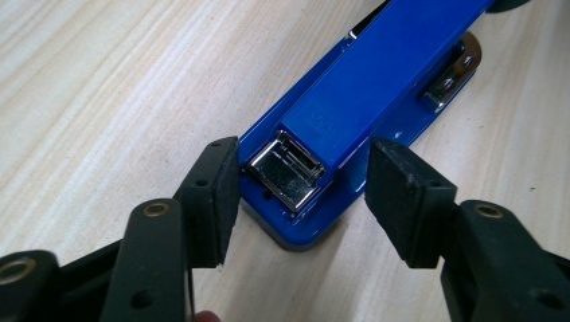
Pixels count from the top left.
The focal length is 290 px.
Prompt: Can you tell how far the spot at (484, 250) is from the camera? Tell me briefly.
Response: From the viewpoint of this photo, the spot at (484, 250) is 5.5 cm away.

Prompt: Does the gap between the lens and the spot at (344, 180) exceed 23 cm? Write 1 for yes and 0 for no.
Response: 0

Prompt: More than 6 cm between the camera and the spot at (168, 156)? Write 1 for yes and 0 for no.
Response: 1

